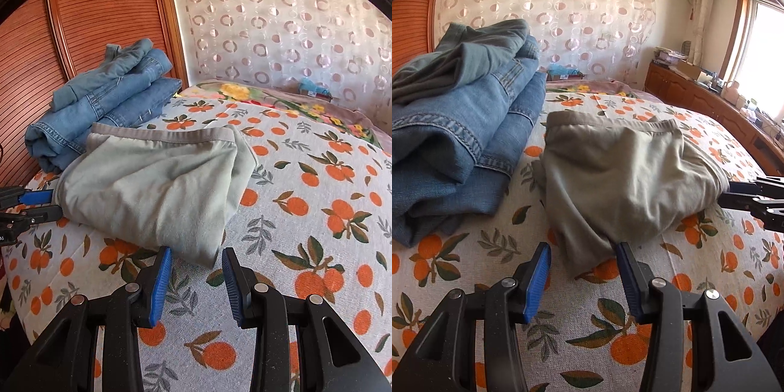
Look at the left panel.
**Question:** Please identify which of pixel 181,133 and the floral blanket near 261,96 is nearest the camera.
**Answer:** pixel 181,133

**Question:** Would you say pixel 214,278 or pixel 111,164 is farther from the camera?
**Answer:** pixel 111,164

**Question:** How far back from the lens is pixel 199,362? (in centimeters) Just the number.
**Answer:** 8.5

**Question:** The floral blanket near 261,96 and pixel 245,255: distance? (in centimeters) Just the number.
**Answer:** 111.9

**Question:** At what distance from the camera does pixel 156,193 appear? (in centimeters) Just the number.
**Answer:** 14.5

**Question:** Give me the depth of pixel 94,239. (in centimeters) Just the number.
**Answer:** 16.2

